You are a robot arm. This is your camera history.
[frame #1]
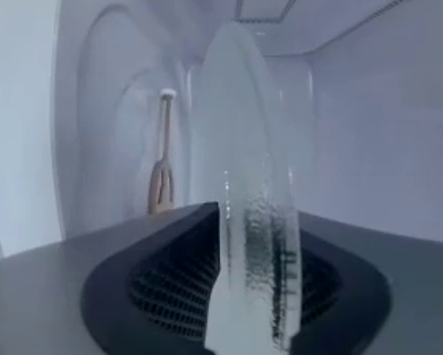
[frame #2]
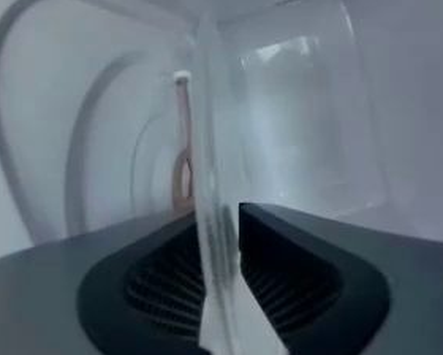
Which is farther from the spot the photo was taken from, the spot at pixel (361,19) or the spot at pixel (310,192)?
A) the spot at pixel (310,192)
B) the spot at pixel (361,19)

A) the spot at pixel (310,192)

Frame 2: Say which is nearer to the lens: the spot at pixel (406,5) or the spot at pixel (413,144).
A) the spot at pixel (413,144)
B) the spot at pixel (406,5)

B) the spot at pixel (406,5)

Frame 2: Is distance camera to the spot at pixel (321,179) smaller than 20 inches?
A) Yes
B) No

A) Yes

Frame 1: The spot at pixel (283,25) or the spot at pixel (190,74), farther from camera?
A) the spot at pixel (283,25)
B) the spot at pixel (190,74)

B) the spot at pixel (190,74)

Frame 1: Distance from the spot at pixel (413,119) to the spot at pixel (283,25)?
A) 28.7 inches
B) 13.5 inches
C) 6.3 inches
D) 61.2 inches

C) 6.3 inches

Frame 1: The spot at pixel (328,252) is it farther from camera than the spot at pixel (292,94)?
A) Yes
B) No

B) No

